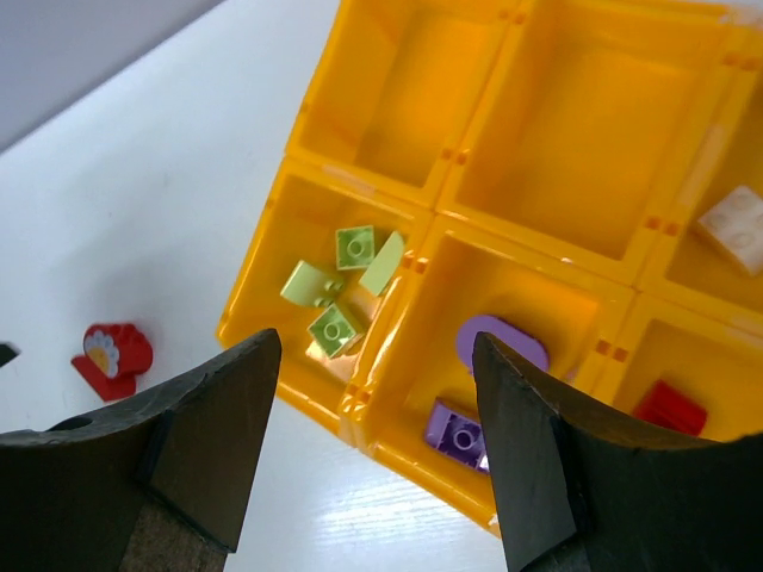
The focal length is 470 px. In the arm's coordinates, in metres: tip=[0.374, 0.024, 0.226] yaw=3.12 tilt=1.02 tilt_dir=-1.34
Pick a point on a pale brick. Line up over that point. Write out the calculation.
Pale brick: pixel (739, 227)
Spot straight below the gripper: (496, 333)
Error right in the image ≈ 0.148 m
Error up in the image ≈ 0.063 m
Image right, in the arm's axes = (cos(yaw), sin(yaw)) = (cos(3.12), sin(3.12)) = (-1.000, 0.022)
Image up, in the arm's axes = (-sin(yaw), cos(yaw)) = (-0.022, -1.000)
Move = error right × image right + error up × image up = 0.148 × (-1.000, 0.022) + 0.063 × (-0.022, -1.000) = (-0.149, -0.060) m
New position = tip + move = (0.374, 0.024) + (-0.149, -0.060) = (0.225, -0.036) m
Distance to move = √((-0.149)² + (-0.060)²) = 0.161 m
Lined up before moving (within 0.02 m)? 0.161 ≥ 0.02, so no
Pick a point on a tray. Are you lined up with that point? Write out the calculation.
Tray: pixel (358, 405)
Spot straight below the gripper: (496, 333)
Error right in the image ≈ -0.073 m
Error up in the image ≈ -0.044 m
Image right, in the arm's axes = (cos(yaw), sin(yaw)) = (cos(3.12), sin(3.12)) = (-1.000, 0.022)
Image up, in the arm's axes = (-sin(yaw), cos(yaw)) = (-0.022, -1.000)
Move = error right × image right + error up × image up = -0.073 × (-1.000, 0.022) + (-0.044) × (-0.022, -1.000) = (0.074, 0.042) m
New position = tip + move = (0.374, 0.024) + (0.074, 0.042) = (0.448, 0.066) m
Distance to move = √(0.074² + 0.042²) = 0.085 m
Lined up (within 0.02 m)? 0.085 ≥ 0.02, so no
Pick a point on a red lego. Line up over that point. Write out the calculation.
Red lego: pixel (668, 405)
Spot straight below the gripper: (496, 333)
Error right in the image ≈ 0.107 m
Error up in the image ≈ -0.044 m
Image right, in the arm's axes = (cos(yaw), sin(yaw)) = (cos(3.12), sin(3.12)) = (-1.000, 0.022)
Image up, in the arm's axes = (-sin(yaw), cos(yaw)) = (-0.022, -1.000)
Move = error right × image right + error up × image up = 0.107 × (-1.000, 0.022) + (-0.044) × (-0.022, -1.000) = (-0.106, 0.046) m
New position = tip + move = (0.374, 0.024) + (-0.106, 0.046) = (0.268, 0.070) m
Distance to move = √((-0.106)² + 0.046²) = 0.116 m
Lined up before moving (within 0.02 m)? 0.116 ≥ 0.02, so no
